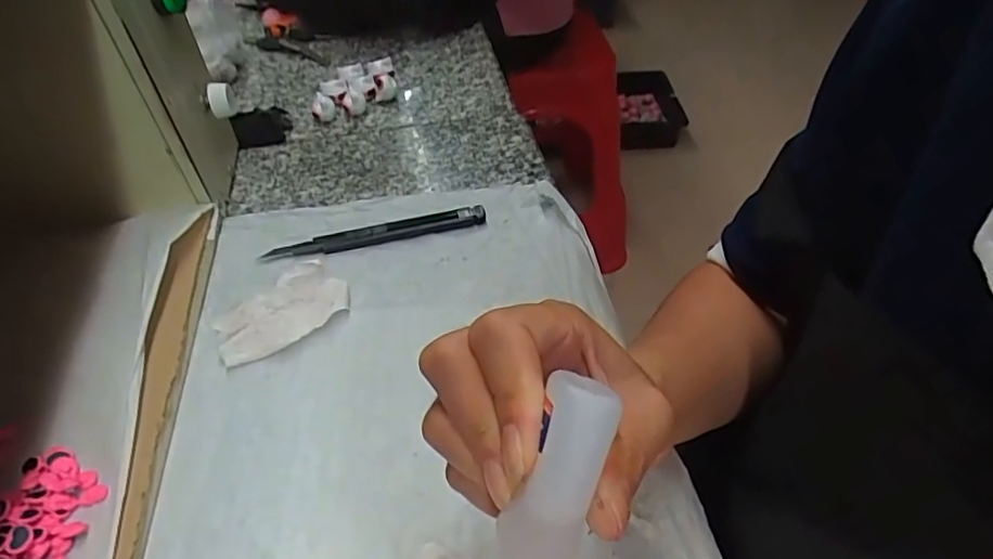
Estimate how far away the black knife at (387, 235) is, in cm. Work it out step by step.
Edges: (259, 258), (486, 213)
Real span across the line of sight ≈ 16.5 cm
Apparent span = √((486 − 259)² + (258 − 213)²) = 231 px
Focal length ≈ 610 px
Depth = focal length × real span / apparent span = 610 × 16.5 / 231 = 43.6 cm
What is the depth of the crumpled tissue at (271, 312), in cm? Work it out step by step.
Edges: (223, 364), (345, 281)
Real span across the line of sight ≈ 9.2 cm
Apparent span = √((345 − 223)² + (364 − 281)²) = 148 px
Depth = focal length × real span / apparent span = 610 × 9.2 / 148 = 37.9 cm
